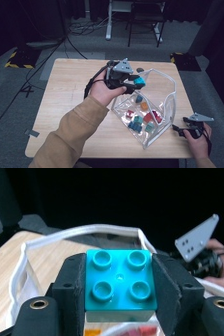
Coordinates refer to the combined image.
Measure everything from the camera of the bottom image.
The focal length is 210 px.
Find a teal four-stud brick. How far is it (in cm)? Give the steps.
Pixel: (121, 283)
Edge pixels: (121, 249), (121, 322)
Span in the image = 322 − 249 = 73 px
Actual span ≈ 4.2 cm
Depth = focal length × actual span ÷ span in the image = 210 × 4.2 ÷ 73 = 12.1 cm
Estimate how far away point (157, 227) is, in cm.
106.9
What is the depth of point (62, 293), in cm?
8.0
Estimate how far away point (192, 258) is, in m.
0.366
